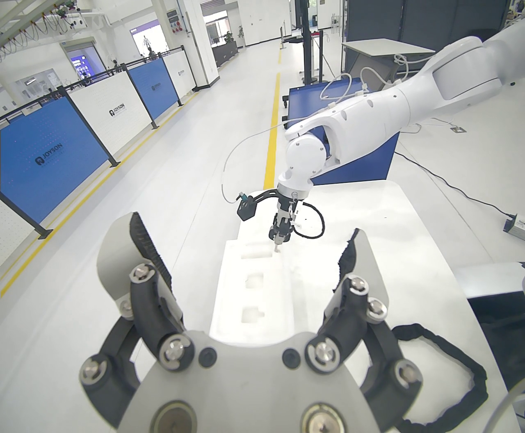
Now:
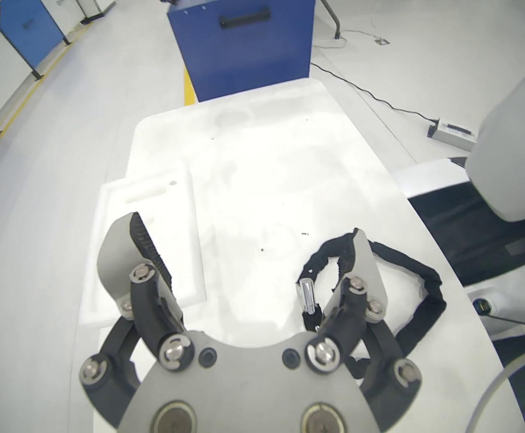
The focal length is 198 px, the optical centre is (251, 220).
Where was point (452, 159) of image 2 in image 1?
[522, 263]
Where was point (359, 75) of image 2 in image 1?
[432, 161]
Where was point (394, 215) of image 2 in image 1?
[457, 316]
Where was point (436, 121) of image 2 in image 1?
[513, 216]
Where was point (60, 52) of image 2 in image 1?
[173, 111]
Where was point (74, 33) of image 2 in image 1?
[186, 98]
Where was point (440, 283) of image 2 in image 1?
[486, 378]
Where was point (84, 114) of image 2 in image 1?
[186, 163]
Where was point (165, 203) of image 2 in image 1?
[271, 265]
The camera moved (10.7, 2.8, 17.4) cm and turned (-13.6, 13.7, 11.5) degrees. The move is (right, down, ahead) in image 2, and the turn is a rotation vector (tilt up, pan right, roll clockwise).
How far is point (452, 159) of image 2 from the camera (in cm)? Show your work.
In image 1: (522, 263)
Lens distortion: too large to triangulate
Depth: about 70.9 cm
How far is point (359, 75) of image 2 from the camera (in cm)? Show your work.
In image 1: (432, 161)
Lens distortion: too large to triangulate
Depth: about 161.6 cm
